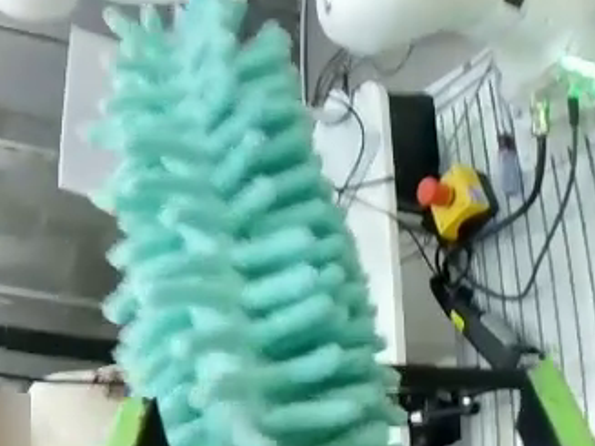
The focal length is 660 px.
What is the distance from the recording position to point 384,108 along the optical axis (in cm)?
103.7

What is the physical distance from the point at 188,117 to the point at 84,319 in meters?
2.55

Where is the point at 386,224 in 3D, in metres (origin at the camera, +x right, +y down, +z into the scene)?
(0.130, 0.003, 0.946)

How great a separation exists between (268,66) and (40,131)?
284.0 centimetres

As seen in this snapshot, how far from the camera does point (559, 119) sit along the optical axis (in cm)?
73.7

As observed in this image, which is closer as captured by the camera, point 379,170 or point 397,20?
point 397,20

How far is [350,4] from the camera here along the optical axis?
0.58m

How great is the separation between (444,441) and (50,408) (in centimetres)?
123.7

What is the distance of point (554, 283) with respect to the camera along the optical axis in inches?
29.88

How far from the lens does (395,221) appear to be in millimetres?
946

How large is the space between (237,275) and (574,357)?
0.64m

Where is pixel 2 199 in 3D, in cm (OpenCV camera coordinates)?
(-126.8, -9.1, 261.7)

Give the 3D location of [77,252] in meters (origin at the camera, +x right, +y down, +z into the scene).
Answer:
(-0.936, 0.129, 2.674)

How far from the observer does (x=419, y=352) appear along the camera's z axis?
0.92m

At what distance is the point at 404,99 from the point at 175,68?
0.88 metres

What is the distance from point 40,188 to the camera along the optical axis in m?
2.71

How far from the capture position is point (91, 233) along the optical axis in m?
2.73

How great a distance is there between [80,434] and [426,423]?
1.19m

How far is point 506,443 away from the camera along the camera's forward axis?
78.0 centimetres
